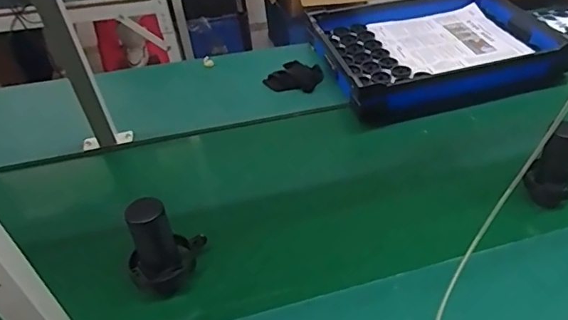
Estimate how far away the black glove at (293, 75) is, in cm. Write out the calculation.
Edge pixels: (267, 76), (323, 78)
True size ≈ 14.6 cm
Apparent size = √((323 - 267)² + (78 - 76)²) = 56 px
Focal length ≈ 480 px
Depth = focal length × true size / apparent size = 480 × 14.6 / 56 = 125.1 cm
